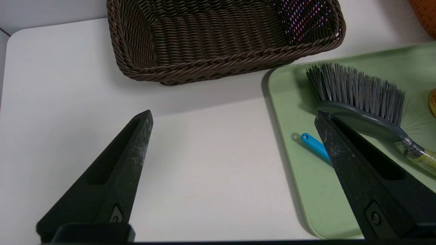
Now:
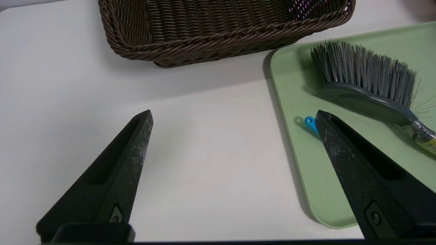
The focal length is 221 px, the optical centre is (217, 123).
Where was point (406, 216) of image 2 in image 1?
on the gripper
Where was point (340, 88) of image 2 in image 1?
[334, 106]
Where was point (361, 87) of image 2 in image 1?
[353, 105]
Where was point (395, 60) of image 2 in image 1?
[385, 81]
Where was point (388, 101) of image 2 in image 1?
[379, 119]
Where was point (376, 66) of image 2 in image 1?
[368, 86]
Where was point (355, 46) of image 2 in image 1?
[347, 67]
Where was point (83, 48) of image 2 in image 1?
[91, 66]
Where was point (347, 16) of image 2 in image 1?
[338, 42]
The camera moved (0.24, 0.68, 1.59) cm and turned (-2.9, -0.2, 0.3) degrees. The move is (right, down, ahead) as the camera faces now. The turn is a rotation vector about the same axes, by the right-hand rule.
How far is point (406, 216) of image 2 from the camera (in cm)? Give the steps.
Same point in image 1: it moves with the camera, so can't triangulate
Estimated depth ≈ 6.4 cm
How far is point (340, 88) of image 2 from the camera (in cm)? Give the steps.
Same point in image 1: (334, 106)
Lens distortion: small
Without the rotation = (334, 106) rotated by (2.9, 0.2, -0.3) degrees = (335, 94)
Parallax in y = 94 - 88 = 6 px, too small to triangulate
Estimated depth ≈ 29.4 cm
